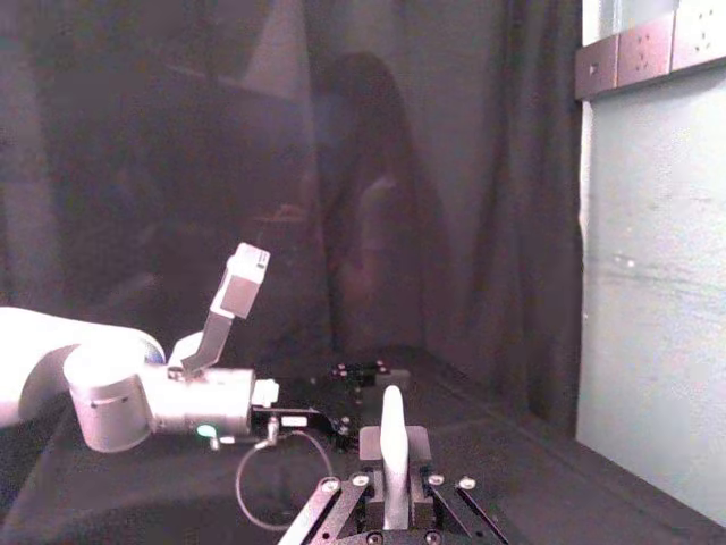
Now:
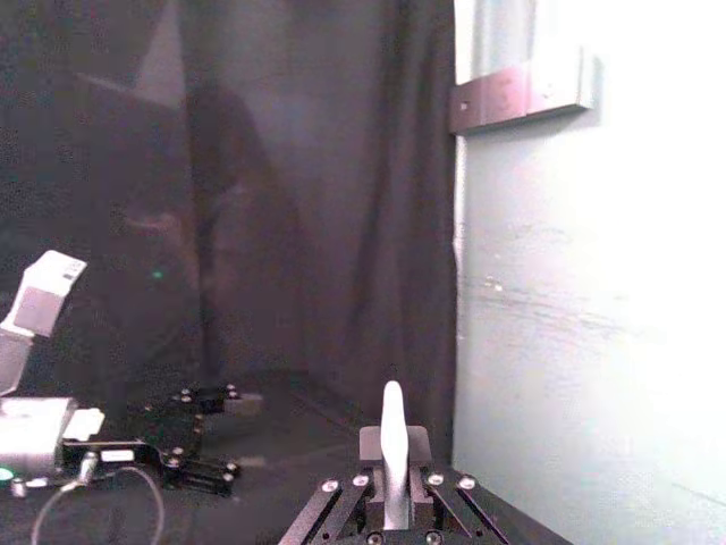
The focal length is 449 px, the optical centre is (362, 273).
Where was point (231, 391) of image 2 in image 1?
[381, 366]
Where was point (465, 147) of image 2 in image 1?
[592, 113]
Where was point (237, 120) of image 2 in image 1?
[356, 106]
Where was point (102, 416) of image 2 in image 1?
[277, 386]
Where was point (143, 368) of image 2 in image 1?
[278, 343]
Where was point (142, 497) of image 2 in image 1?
[304, 458]
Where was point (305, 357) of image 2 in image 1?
[424, 334]
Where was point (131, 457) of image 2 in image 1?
[305, 423]
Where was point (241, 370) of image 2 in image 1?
[364, 345]
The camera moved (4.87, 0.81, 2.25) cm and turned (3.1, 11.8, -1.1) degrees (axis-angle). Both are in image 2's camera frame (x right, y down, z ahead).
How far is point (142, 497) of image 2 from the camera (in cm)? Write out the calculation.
Same point in image 1: (304, 458)
Lens distortion: small
With the camera's turn undone = (304, 458) rotated by (-3.1, -11.8, 1.1) degrees = (199, 495)
Disparity in x = 199 - 142 = 57 px
Pixels from centre = 199 - 362 = -163 px
Depth = (focal length · move right - pixels from centre · move ahead) / disparity = (449 · 4.87 - (-163) · 2.25) / 57 = (2186.63 - (-366.75)) / 57 = 2553.38 / 57 = 44.8 cm
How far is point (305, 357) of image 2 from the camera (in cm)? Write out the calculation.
Same point in image 1: (424, 334)
Lens distortion: small
With the camera's turn undone = (424, 334) rotated by (-3.1, -11.8, 1.1) degrees = (330, 359)
Disparity in x = 330 - 305 = 25 px
Pixels from centre = 330 - 362 = -32 px
Depth = (focal length · move right - pixels from centre · move ahead) / disparity = (449 · 4.87 - (-32) · 2.25) / 25 = (2186.63 - (-72)) / 25 = 2258.63 / 25 = 90.3 cm
